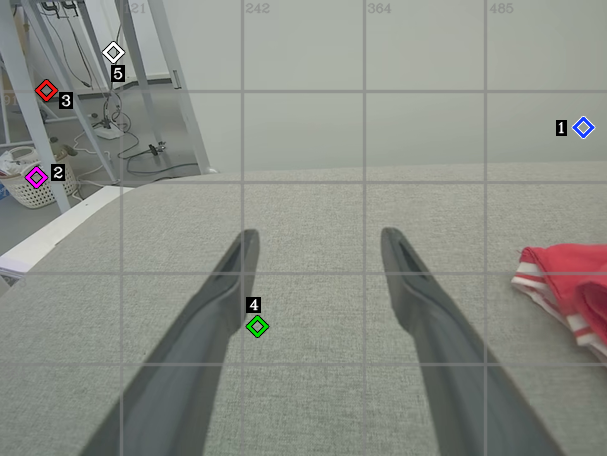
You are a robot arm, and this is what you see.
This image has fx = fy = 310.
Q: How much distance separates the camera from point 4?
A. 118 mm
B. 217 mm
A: B
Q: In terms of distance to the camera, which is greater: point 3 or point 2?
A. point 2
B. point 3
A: B
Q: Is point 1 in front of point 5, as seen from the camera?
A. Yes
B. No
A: A
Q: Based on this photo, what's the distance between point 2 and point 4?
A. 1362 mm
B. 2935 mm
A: A
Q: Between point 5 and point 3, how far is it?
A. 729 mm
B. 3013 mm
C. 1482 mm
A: A
